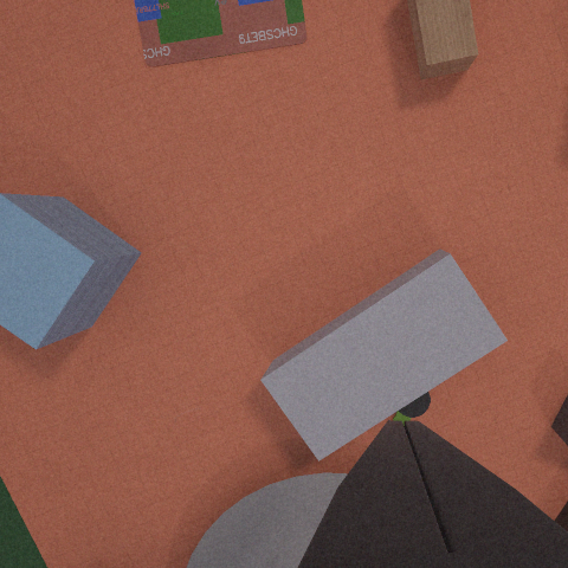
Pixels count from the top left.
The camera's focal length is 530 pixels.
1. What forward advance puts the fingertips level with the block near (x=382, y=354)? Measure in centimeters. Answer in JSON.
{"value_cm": 9.9}
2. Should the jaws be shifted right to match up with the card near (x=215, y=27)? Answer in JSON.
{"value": false}
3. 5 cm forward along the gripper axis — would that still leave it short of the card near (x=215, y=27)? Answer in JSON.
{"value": true}
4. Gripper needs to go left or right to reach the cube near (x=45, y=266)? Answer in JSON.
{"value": "left"}
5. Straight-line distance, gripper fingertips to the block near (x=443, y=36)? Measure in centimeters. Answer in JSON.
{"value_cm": 18.3}
